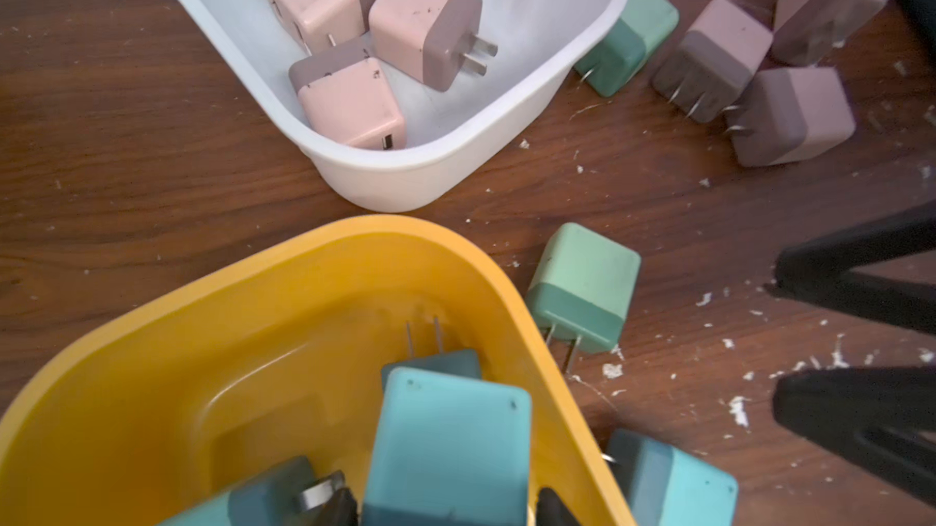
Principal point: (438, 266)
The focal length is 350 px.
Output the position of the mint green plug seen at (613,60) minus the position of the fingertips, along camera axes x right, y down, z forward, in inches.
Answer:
[3.6, -6.6, 3.5]
